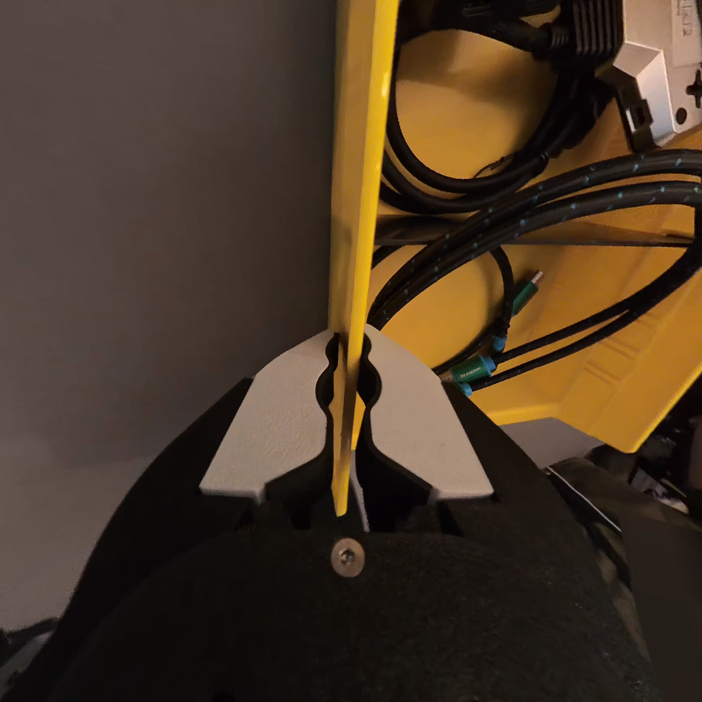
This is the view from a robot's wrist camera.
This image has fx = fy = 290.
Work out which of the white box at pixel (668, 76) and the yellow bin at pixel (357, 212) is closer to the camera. The yellow bin
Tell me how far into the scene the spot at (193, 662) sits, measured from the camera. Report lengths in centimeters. Around 3.9cm
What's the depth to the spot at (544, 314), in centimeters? Around 25.5cm
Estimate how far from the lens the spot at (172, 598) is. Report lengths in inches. Around 1.7in
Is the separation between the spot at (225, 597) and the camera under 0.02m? No
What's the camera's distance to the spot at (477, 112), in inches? Around 6.4in
